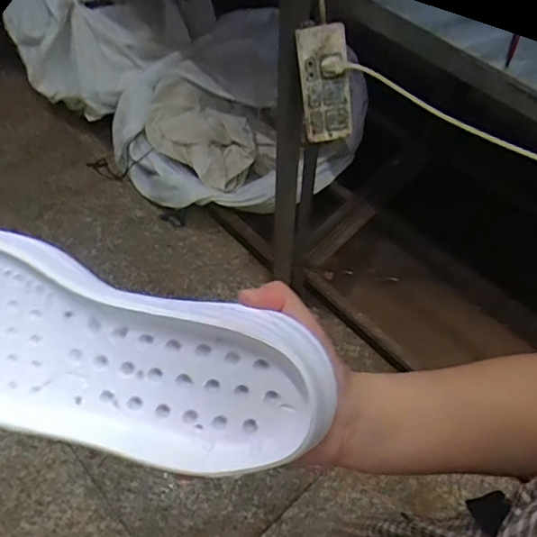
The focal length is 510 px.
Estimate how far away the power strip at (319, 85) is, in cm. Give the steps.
Endpoints: (318, 24), (331, 141)
Physical size ≈ 18.8 cm
Size in the image = √((331 - 318)² + (141 - 24)²) = 118 px
Depth = focal length × physical size / size in the image = 510 × 18.8 / 118 = 81.3 cm
